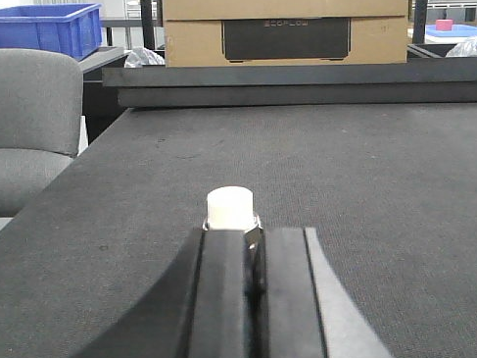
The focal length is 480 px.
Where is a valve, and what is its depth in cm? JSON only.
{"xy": [230, 206], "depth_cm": 34.6}
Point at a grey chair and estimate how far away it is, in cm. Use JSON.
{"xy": [15, 119], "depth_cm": 110.6}
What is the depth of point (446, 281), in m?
0.396
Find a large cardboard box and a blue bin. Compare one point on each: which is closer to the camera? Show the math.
Large cardboard box: at (282, 3), depth ≈ 87.2 cm
Blue bin: at (40, 25), depth ≈ 136.4 cm
Compare the depths: 87.2 < 136.4
Answer: large cardboard box
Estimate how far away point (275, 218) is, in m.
0.504
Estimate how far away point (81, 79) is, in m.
1.061
